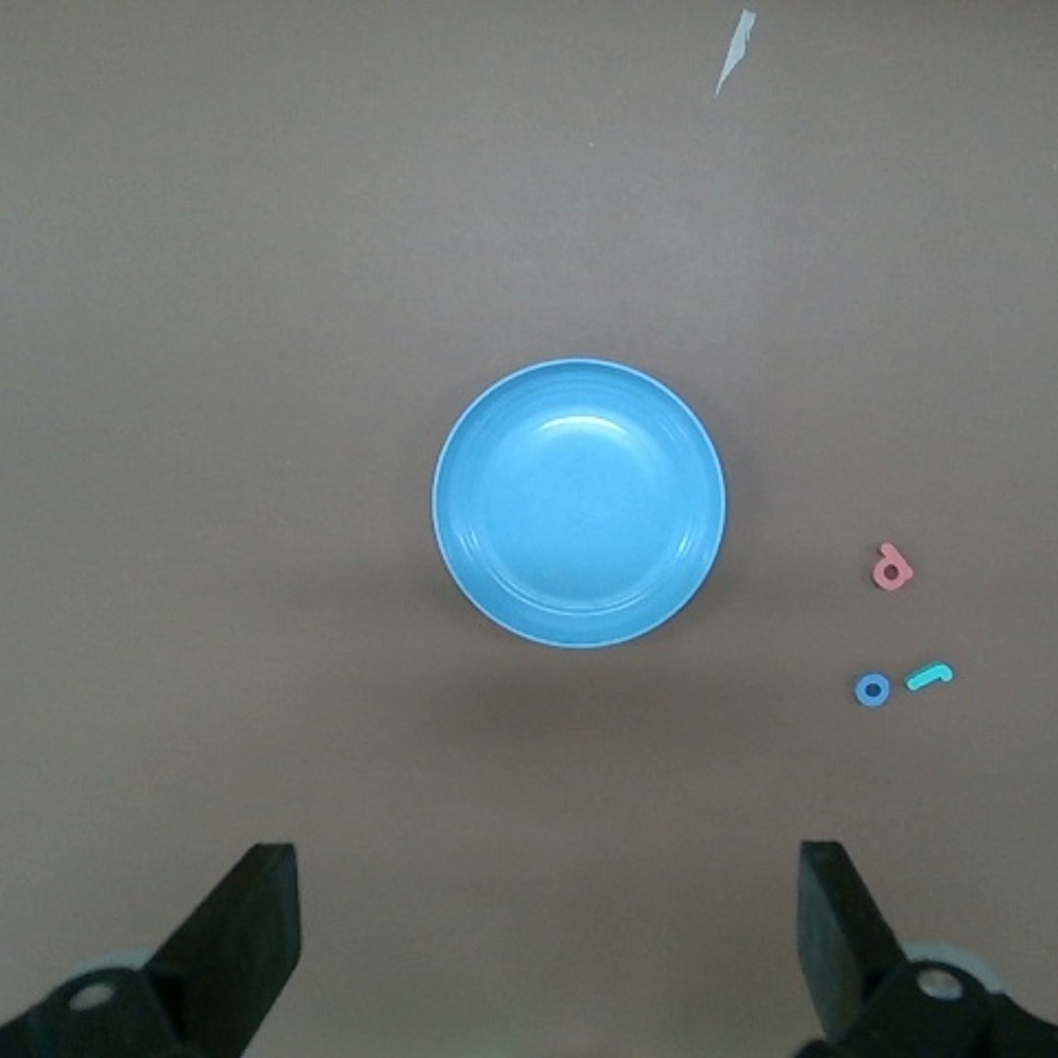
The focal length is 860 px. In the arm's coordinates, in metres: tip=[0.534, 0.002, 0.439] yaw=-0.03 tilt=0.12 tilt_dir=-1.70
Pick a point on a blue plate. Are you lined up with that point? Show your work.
Blue plate: at (580, 483)
Going straight down, the gripper lands at: (596, 495)
Error right in the image: about -0.010 m
Error up in the image: about 0.009 m
Image right, in the arm's axes = (cos(yaw), sin(yaw)) = (cos(-0.03), sin(-0.03)) = (1.000, -0.030)
Image up, in the arm's axes = (-sin(yaw), cos(yaw)) = (0.030, 1.000)
Move = error right * image right + error up * image up = -0.010 * (1.000, -0.030) + 0.009 * (0.030, 1.000) = (-0.010, 0.009) m
Goal = tip + move = (0.534, 0.002) + (-0.010, 0.009) = (0.524, 0.011) m
Distance to move = sqrt((-0.010)^2 + 0.009^2) = 0.013 m
Lined up (within 0.02 m)? 0.013 < 0.02, so yes
